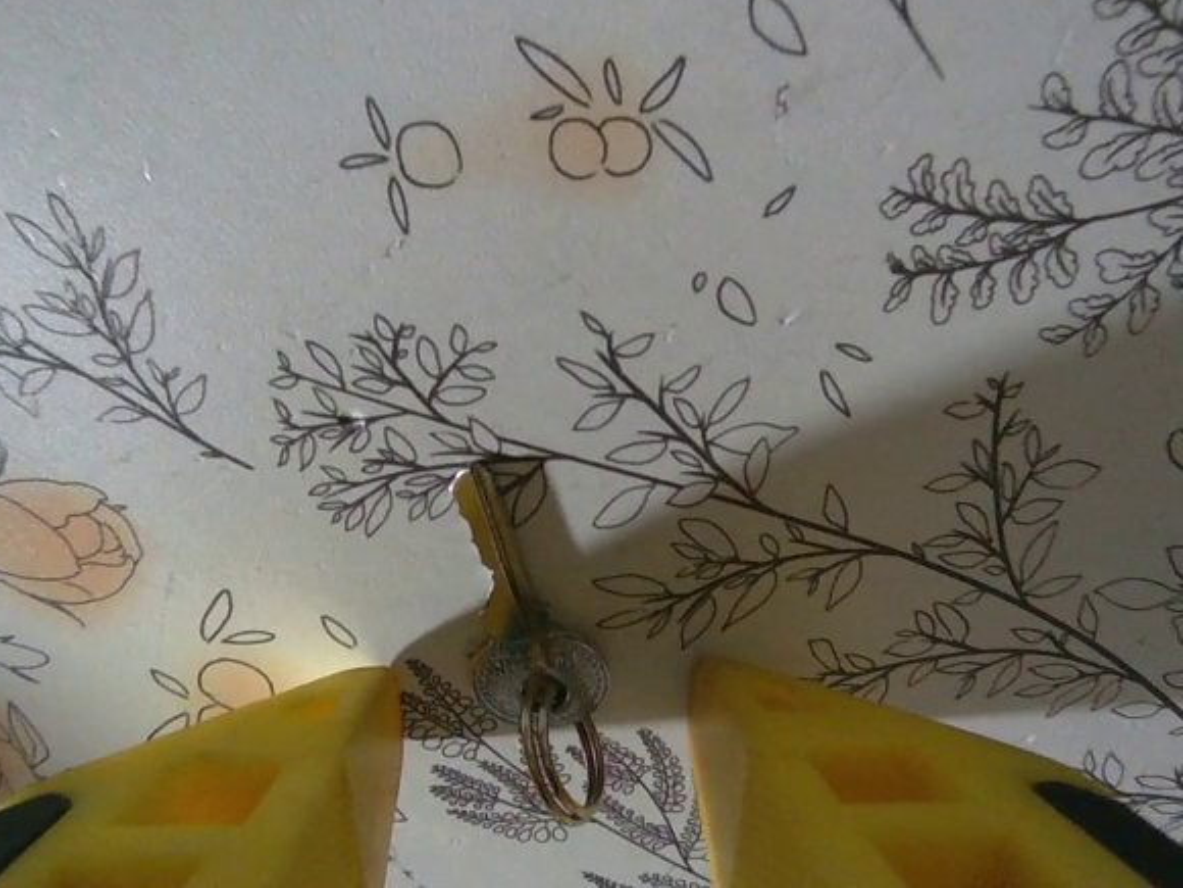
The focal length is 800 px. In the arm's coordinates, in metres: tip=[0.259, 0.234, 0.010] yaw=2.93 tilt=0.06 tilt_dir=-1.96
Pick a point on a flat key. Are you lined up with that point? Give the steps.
Flat key: at (510, 613)
Where the gripper would land: (546, 701)
Error right in the picture ≈ -0.004 m
Error up in the picture ≈ 0.013 m
Picture right, in the arm's axes = (cos(yaw), sin(yaw)) = (cos(2.93), sin(2.93)) = (-0.978, 0.210)
Picture up, in the arm's axes = (-sin(yaw), cos(yaw)) = (-0.210, -0.978)
Move = error right × picture right + error up × picture up = -0.004 × (-0.978, 0.210) + 0.013 × (-0.210, -0.978) = (0.001, -0.014) m
New position = tip + move = (0.259, 0.234) + (0.001, -0.014) = (0.260, 0.220) m
Distance to move = √(0.001² + (-0.014)²) = 0.014 m
Lined up (within 0.02 m)? 0.014 < 0.02, so yes
